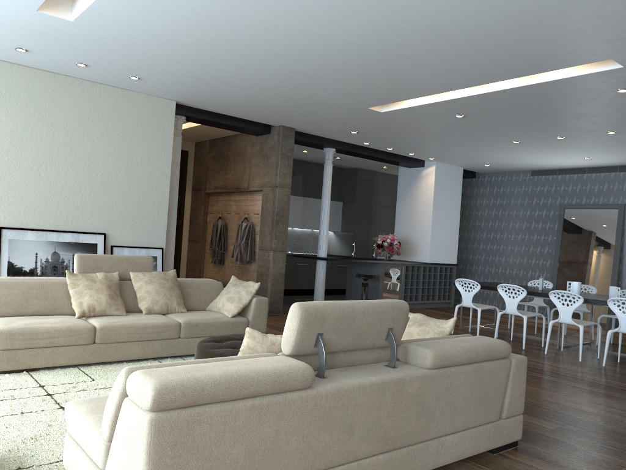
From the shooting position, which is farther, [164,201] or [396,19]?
[164,201]

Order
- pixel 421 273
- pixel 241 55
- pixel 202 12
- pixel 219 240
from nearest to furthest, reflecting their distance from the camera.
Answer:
pixel 202 12
pixel 241 55
pixel 219 240
pixel 421 273

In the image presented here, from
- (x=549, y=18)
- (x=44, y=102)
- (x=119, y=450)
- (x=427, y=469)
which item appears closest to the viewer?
(x=119, y=450)

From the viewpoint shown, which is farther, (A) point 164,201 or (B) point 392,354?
(A) point 164,201

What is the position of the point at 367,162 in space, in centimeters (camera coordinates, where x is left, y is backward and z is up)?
(-118, -1181, 158)

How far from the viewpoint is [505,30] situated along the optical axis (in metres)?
4.29

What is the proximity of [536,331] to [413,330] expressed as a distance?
5.87 meters

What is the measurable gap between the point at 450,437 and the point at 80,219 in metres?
5.31

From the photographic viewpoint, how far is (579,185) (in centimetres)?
1053

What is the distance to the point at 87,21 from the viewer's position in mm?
4708

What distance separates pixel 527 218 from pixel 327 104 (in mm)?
6239

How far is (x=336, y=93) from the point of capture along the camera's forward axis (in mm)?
6478

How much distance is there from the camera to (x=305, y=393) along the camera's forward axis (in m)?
2.35

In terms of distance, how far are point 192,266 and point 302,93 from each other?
16.8 feet

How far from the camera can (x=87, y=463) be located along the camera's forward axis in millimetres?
2374

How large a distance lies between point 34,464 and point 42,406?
0.95m

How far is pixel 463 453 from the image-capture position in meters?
3.10

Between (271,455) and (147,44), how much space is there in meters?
4.27

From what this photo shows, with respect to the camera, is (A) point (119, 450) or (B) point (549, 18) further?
(B) point (549, 18)

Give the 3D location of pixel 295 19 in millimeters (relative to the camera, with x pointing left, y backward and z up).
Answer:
(140, -4363, 1729)

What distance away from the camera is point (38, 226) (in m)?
6.37

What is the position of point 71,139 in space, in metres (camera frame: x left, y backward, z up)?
(2.93, -6.56, 1.16)

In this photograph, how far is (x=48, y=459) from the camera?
2789 millimetres
